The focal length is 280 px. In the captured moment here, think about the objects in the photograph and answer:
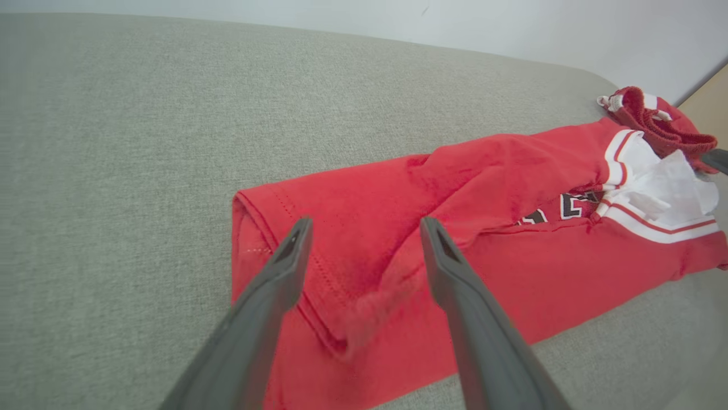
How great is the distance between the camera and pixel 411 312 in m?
0.135

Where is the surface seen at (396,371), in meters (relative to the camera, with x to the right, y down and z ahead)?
(0.016, 0.081, 0.127)

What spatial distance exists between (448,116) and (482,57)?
220 millimetres

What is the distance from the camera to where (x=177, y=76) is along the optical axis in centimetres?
20.8

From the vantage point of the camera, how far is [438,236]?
0.090 m

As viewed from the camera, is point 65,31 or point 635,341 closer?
point 635,341

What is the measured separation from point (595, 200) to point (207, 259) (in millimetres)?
280

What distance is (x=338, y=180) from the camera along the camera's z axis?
0.164m

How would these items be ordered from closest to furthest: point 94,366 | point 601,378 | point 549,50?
point 94,366 → point 601,378 → point 549,50

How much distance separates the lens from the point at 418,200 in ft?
0.560

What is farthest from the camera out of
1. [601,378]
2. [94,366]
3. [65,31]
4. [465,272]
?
[65,31]

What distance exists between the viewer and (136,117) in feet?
0.576

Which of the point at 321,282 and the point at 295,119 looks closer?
the point at 321,282

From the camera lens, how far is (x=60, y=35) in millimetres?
219

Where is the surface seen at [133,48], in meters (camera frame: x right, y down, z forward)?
(-0.190, -0.125, 0.222)

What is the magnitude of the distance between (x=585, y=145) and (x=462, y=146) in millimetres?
136

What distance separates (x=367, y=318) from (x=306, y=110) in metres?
0.157

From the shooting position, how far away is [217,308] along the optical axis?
12.6 cm

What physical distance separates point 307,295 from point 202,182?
3.58 inches

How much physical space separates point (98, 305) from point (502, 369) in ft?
0.513

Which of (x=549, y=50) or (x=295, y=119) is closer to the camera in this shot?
(x=295, y=119)

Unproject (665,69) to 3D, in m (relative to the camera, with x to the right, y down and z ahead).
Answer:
(1.011, -0.427, 0.850)

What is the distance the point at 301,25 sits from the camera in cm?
46.8
